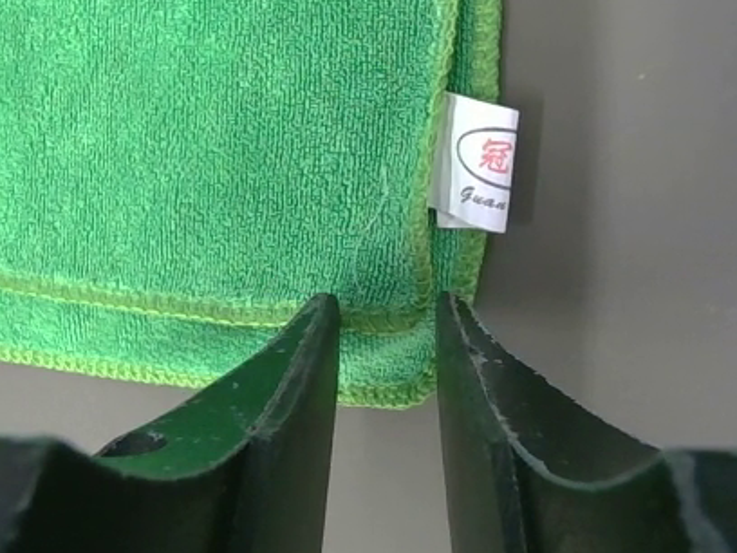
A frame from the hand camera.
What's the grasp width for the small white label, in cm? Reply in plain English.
A grasp on the small white label requires a jaw opening of about 1.6 centimeters.
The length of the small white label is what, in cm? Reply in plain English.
Measured end to end, the small white label is approximately 2.6 centimeters.
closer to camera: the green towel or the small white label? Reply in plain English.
The nearer to the camera, of the green towel and the small white label, is the small white label.
